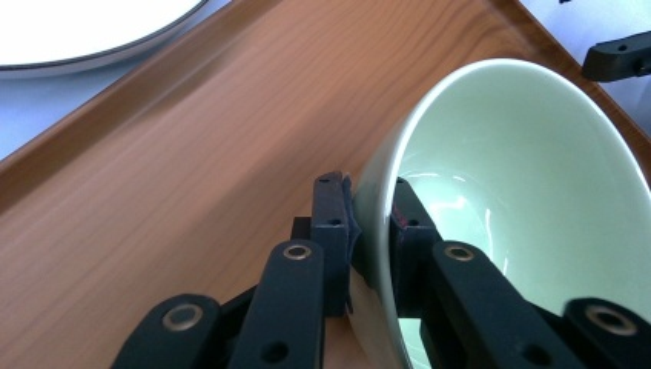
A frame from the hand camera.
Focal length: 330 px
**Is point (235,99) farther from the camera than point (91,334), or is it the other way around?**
Between point (235,99) and point (91,334), the more distant from the lens is point (235,99).

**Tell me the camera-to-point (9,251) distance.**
The distance between the lens and point (9,251) is 10.8cm.

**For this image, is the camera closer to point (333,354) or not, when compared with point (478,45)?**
Yes.

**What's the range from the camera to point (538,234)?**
Relative to the camera, point (538,234) sits at a depth of 13.9cm.

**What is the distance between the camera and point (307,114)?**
The camera is separated from point (307,114) by 15.7cm.

